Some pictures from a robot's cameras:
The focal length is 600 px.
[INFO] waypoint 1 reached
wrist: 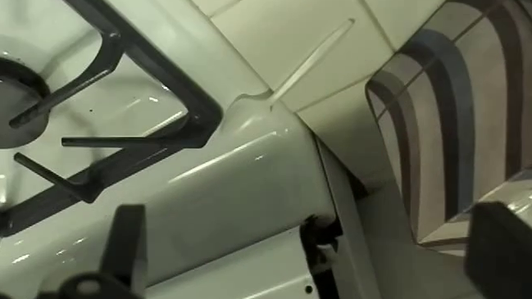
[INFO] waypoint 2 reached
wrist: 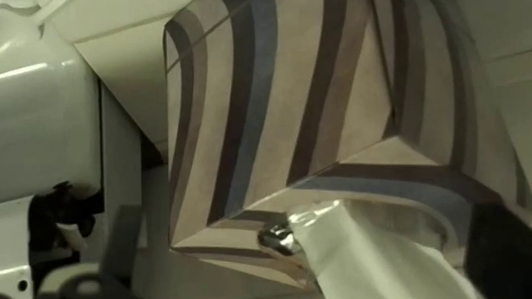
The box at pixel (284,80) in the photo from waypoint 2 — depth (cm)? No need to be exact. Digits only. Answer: 24
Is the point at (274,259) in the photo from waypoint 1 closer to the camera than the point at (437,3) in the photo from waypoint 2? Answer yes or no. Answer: No.
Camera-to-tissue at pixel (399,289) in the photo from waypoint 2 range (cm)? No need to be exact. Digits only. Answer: 23
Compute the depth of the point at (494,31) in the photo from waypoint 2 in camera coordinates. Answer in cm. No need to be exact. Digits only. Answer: 36
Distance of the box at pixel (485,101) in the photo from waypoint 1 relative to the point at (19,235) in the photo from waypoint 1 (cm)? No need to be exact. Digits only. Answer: 42
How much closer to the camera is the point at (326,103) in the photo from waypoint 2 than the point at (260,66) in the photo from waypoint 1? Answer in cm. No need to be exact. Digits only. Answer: 19
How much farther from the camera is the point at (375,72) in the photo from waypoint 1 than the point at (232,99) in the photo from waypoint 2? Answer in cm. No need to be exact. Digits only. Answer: 18
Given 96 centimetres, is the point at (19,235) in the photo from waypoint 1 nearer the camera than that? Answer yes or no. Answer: Yes.
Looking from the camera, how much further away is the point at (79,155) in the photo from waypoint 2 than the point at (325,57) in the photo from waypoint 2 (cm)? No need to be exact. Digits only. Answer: 11
